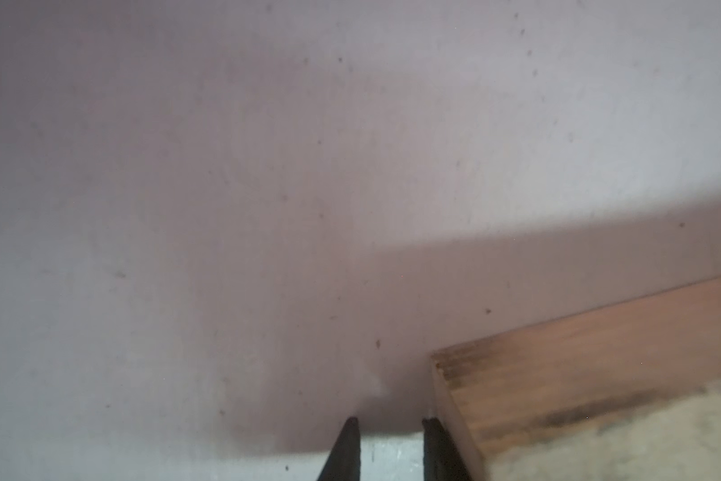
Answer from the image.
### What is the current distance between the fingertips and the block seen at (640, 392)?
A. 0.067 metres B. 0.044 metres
A

